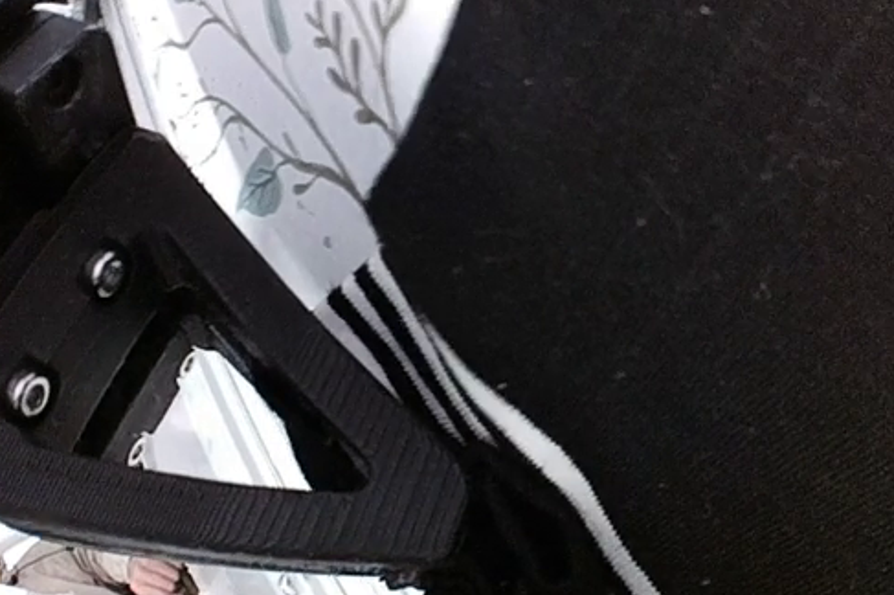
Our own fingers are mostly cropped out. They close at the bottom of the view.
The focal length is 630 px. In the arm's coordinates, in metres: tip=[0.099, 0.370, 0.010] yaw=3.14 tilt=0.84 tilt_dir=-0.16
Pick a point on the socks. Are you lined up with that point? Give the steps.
Socks: at (770, 186)
Where the gripper would land, going straight down: (493, 585)
Gap right in the image ≈ 0.034 m
Gap up in the image ≈ 0.069 m
Image right, in the arm's axes = (cos(yaw), sin(yaw)) = (cos(3.14), sin(3.14)) = (-1.000, 0.002)
Image up, in the arm's axes = (-sin(yaw), cos(yaw)) = (-0.002, -1.000)
Move = gap right · image right + gap up · image up = 0.034 · (-1.000, 0.002) + 0.069 · (-0.002, -1.000) = (-0.034, -0.069) m
New position = tip + move = (0.099, 0.370) + (-0.034, -0.069) = (0.065, 0.301) m
Distance to move = √((-0.034)² + (-0.069)²) = 0.077 m
Lined up (within 0.02 m)? 0.077 ≥ 0.02, so no
